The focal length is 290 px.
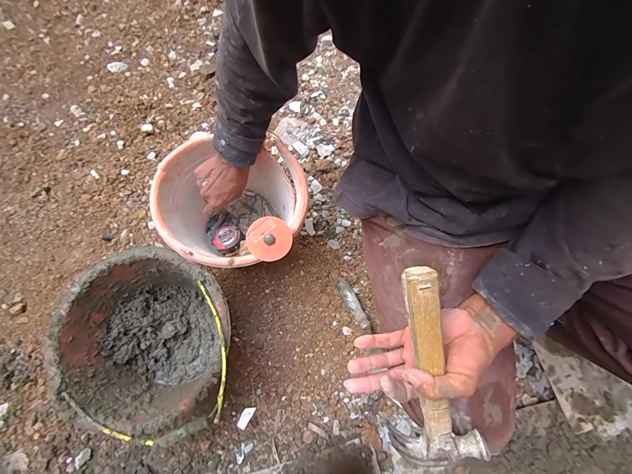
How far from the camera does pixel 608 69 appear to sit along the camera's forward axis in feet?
0.60

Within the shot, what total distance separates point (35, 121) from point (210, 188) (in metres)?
0.65

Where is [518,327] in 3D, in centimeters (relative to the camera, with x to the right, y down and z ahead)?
(23.0, 10.3, 32.3)

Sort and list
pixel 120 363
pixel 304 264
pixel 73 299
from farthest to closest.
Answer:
pixel 304 264 > pixel 120 363 > pixel 73 299

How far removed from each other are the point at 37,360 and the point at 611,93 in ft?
3.16

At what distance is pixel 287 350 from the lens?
0.65m

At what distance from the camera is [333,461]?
573 mm

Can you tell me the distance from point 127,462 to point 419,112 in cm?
79.1

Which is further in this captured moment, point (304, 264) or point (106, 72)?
point (106, 72)

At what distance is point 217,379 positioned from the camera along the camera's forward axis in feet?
1.45

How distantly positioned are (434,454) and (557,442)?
0.44 metres

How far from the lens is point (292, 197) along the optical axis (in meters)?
0.59

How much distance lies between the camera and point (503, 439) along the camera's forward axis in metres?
0.38

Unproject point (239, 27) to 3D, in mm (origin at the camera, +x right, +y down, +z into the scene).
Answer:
(-91, -251, 341)

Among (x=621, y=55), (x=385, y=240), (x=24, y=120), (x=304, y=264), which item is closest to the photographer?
(x=621, y=55)

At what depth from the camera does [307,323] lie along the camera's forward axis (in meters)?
0.67

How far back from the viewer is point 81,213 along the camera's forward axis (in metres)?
0.70

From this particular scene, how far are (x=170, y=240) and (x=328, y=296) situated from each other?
1.202 feet

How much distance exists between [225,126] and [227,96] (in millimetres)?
61

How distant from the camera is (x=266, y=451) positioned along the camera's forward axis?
581 millimetres

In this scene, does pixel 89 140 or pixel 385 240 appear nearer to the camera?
pixel 385 240

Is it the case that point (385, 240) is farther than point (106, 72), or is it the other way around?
point (106, 72)

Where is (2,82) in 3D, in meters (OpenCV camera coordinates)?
(-0.907, -0.446, 0.826)
